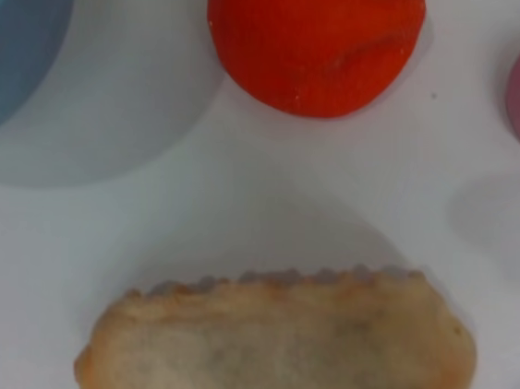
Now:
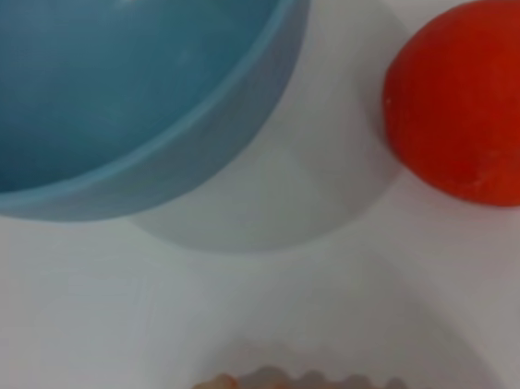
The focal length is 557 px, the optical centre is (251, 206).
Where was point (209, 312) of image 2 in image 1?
[67, 247]
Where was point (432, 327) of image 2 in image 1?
[272, 234]
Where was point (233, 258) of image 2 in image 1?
[85, 193]
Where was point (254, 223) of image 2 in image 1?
[103, 157]
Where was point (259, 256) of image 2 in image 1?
[110, 188]
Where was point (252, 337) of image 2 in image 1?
[110, 264]
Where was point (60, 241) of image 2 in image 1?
out of view
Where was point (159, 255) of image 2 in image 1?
[11, 198]
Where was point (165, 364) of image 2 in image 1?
[29, 299]
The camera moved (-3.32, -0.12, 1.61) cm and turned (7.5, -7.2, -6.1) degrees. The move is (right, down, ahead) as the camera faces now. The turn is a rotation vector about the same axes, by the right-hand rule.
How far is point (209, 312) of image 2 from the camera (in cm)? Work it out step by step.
Match in image 1: (67, 247)
Lens distortion: small
Without the rotation = (67, 247) rotated by (-7.5, 7.2, 6.1) degrees = (133, 303)
Disparity in x = 133 − 209 = -76 px
Pixels from centre = 133 − 251 = -118 px
Depth = (focal length × move right − pixels from centre × move ahead) / disparity = (557 × (-3.32) − (-118) × 1.61) / (-76) = (-1849.24 − (-189.98)) / (-76) = -1659.26 / (-76) = 21.8 cm
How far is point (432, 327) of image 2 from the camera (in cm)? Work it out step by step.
Match in image 1: (272, 234)
Lens distortion: small
Without the rotation = (272, 234) rotated by (-7.5, 7.2, 6.1) degrees = (336, 315)
Disparity in x = 336 − 432 = -96 px
Pixels from centre = 336 − 251 = 85 px
Depth = (focal length × move right − pixels from centre × move ahead) / disparity = (557 × (-3.32) − 85 × 1.61) / (-96) = (-1849.24 − 136.85) / (-96) = -1986.09 / (-96) = 20.7 cm
